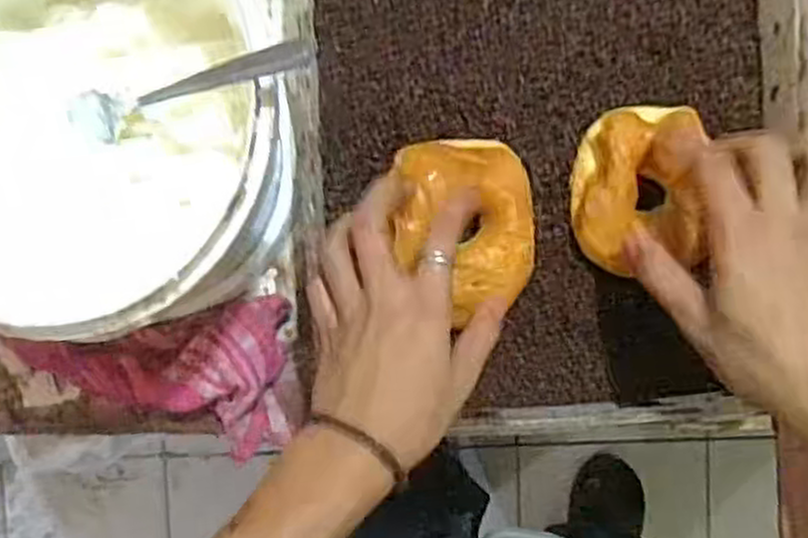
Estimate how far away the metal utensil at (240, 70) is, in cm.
40.6
